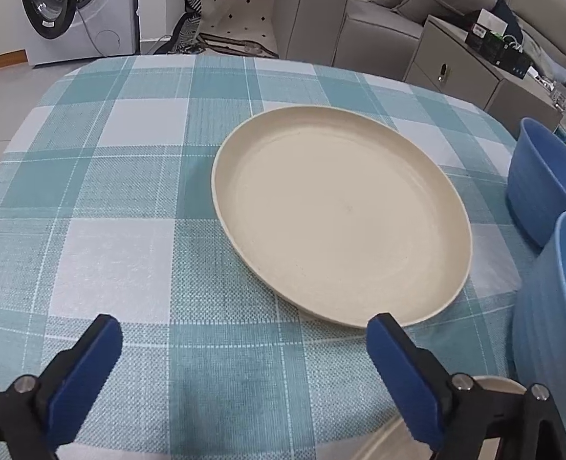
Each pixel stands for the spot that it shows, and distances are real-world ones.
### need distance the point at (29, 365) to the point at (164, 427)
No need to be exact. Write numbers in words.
eight centimetres

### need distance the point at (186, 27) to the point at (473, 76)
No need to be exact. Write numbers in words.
one hundred forty-two centimetres

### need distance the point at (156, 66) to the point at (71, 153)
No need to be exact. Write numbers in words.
seventeen centimetres

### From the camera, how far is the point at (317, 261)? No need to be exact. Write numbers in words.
twenty centimetres

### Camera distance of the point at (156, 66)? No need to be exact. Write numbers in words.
thirty-one centimetres

